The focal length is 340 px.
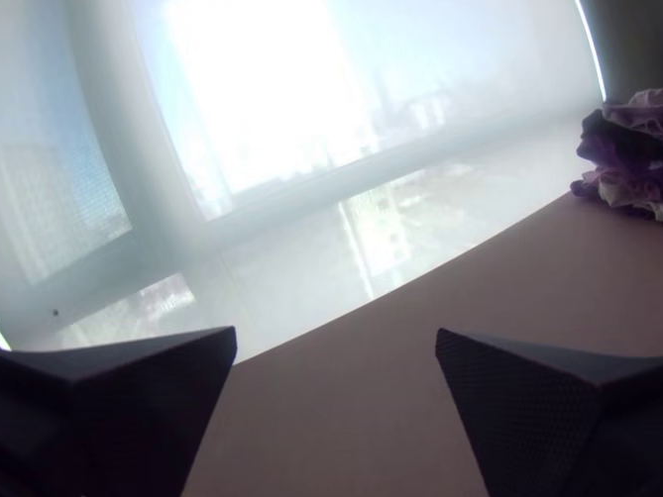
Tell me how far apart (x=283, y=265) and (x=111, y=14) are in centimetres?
62.4

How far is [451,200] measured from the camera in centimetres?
72.7

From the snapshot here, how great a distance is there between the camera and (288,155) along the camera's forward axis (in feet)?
2.001

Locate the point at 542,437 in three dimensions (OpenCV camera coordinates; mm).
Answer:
(43, 39, 52)

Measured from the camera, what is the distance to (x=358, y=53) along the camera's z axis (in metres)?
0.590

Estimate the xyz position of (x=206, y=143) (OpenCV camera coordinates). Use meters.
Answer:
(-0.222, -0.188, 0.561)

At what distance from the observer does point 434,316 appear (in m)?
0.464

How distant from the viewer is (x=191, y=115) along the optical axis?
0.539 m

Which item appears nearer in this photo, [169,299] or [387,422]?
[387,422]

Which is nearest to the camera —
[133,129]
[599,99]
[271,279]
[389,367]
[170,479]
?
[170,479]

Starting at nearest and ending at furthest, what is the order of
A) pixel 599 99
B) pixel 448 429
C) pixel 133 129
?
1. pixel 448 429
2. pixel 133 129
3. pixel 599 99

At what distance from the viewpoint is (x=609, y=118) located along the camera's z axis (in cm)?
43.2

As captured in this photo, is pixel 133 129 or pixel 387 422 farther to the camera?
pixel 133 129

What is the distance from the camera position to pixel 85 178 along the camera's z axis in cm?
50.8

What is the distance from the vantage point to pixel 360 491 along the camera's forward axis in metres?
0.257

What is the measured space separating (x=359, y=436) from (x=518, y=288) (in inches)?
12.03

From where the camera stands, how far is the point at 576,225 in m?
0.525

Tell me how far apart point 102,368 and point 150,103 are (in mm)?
612

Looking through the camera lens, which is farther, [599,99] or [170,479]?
[599,99]

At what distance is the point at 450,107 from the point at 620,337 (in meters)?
0.577

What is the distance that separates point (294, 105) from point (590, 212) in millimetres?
615

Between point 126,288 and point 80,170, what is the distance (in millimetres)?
245

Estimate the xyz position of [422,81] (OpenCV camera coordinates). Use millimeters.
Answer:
(191, -352, 642)
